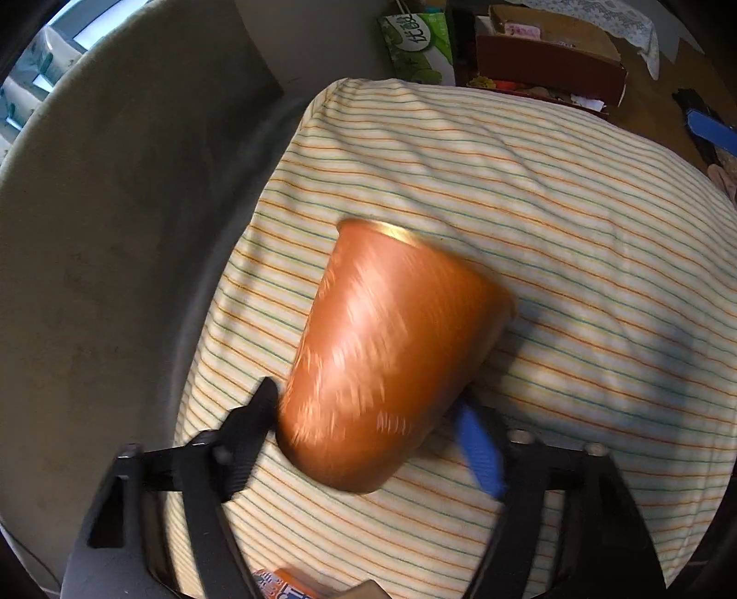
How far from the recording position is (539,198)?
12.8 centimetres

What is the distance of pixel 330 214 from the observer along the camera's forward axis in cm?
16.0

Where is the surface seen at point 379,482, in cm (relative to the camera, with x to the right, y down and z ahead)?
(0.6, 6.2, 8.7)

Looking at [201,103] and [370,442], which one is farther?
[201,103]

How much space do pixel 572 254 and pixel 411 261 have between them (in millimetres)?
108

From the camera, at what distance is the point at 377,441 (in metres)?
0.077

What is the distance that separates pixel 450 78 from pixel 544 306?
0.502m

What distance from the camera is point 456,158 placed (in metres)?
0.147

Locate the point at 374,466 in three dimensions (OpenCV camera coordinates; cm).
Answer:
(0.3, 5.1, 8.1)

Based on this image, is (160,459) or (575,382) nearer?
(160,459)

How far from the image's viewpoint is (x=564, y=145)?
0.420 feet

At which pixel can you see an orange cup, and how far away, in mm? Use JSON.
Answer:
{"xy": [387, 355], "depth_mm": 73}

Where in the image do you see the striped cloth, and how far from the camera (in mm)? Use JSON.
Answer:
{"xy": [575, 207], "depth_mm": 120}

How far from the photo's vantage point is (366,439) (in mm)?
77

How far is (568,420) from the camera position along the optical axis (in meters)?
0.099

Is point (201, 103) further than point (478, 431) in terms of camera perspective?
Yes

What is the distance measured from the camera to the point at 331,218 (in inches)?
6.25

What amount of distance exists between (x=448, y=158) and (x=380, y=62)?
0.399m

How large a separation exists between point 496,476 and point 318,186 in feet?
0.569
